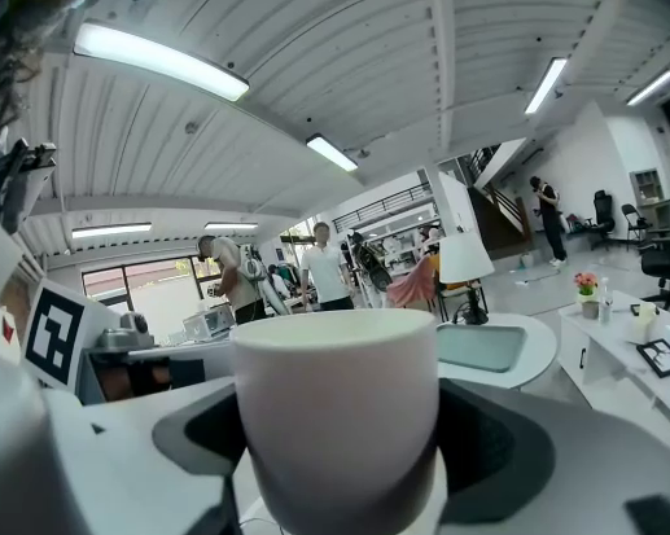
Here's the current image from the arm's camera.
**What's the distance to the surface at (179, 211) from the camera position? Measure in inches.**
110.4

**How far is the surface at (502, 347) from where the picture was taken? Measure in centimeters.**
43.1

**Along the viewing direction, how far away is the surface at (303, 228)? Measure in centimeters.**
523.9

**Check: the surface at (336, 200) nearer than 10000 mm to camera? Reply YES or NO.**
YES

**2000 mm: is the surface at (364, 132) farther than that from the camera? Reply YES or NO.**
YES

